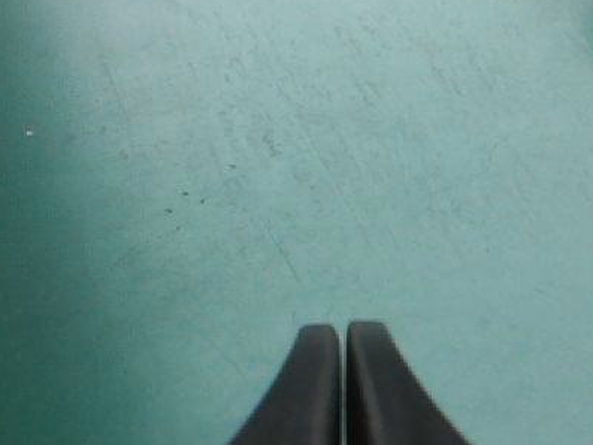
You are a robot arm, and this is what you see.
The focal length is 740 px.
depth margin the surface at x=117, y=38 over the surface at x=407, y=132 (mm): 64
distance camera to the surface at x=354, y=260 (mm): 349
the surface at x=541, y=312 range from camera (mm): 327
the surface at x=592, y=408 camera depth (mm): 298
